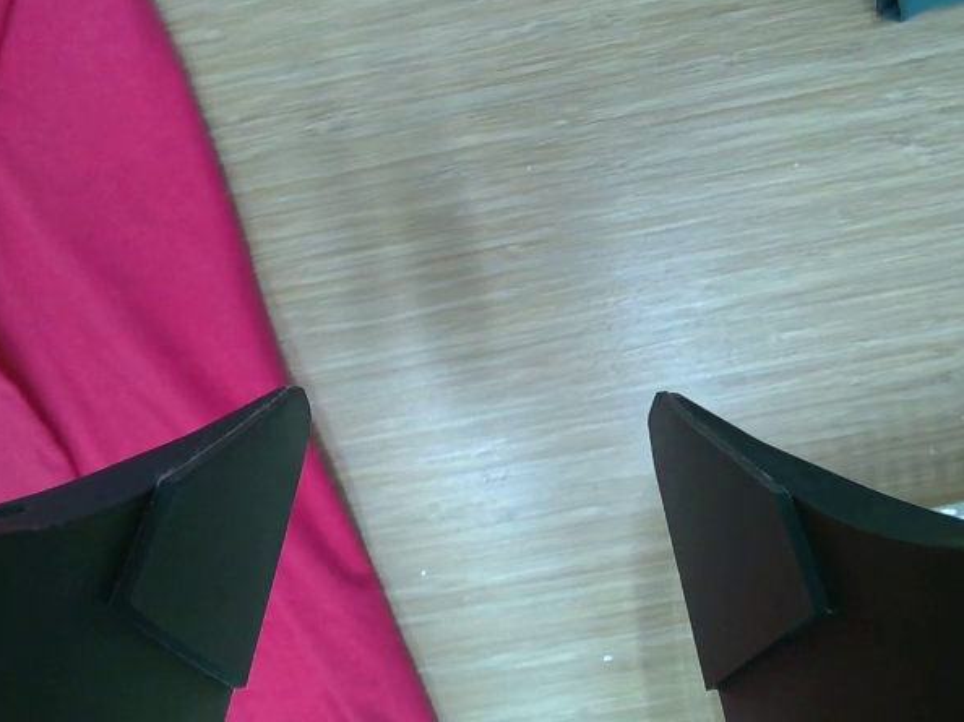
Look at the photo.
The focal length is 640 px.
Q1. Determine if the red cloth seen at x=117, y=331 is positioned left of the end effector.
A1. yes

Q2. camera to the red cloth seen at x=117, y=331 distance pls
A2. approx. 28.5 cm

